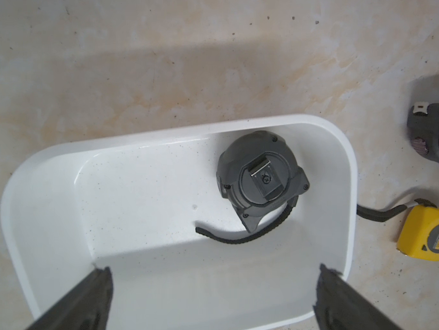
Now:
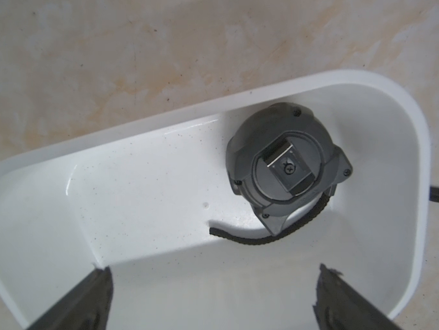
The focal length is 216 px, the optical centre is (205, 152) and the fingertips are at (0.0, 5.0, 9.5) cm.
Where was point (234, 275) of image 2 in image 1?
[213, 272]
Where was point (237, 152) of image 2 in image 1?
[229, 163]
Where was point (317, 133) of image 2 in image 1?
[287, 156]
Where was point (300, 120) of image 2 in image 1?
[276, 145]
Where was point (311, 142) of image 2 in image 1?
[282, 161]
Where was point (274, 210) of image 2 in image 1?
[252, 211]
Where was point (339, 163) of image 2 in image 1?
[301, 179]
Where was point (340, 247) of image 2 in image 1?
[299, 250]
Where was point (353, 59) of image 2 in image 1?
[313, 106]
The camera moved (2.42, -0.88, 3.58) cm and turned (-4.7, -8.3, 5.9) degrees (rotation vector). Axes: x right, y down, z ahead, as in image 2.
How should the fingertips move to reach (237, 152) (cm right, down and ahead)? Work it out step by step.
In image 1: (229, 163)
Lens distortion: small
Without the rotation = (229, 163) rotated by (4.7, 8.3, -5.9) degrees = (261, 141)
Parallax in x = 261 - 237 = 24 px
Pixels from centre = 261 - 205 = 56 px
Depth = (focal length * move right - pixels from centre * move ahead) / parallax = (216 * 2.42 - 56 * 3.58) / 24 = (522.72 - 200.48) / 24 = 322.24 / 24 = 13.4 cm
Right of the camera = (x - centre x) * depth / focal length = (237 - 205) * 13.4 / 216 = 2.0 cm
Down from the camera = (y - centre y) * depth / focal length = (152 - 152) * 13.4 / 216 = 0.0 cm
Offset = (right, down, depth) - fingertips = (2.0, 0.0, 13.4) - (0.0, 5.0, 9.5) = (2.0, -5.0, 3.9) cm
Would the fingertips close on that exact spot? no
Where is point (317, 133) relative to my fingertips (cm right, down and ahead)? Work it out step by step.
In image 1: (287, 156)
Lens distortion: small
Without the rotation = (287, 156) rotated by (4.7, 8.3, -5.9) degrees = (325, 127)
Parallax in x = 325 - 317 = 8 px, too small to triangulate
Estimated depth ≈ 12.4 cm
Right of the camera = (x - centre x) * depth / focal length = (317 - 205) * 12.4 / 216 = 6.4 cm
Down from the camera = (y - centre y) * depth / focal length = (133 - 152) * 12.4 / 216 = -1.1 cm
Offset = (right, down, depth) - fingertips = (6.4, -1.1, 12.4) - (0.0, 5.0, 9.5) = (6.4, -6.1, 2.9) cm
Would the fingertips close on that exact spot? no
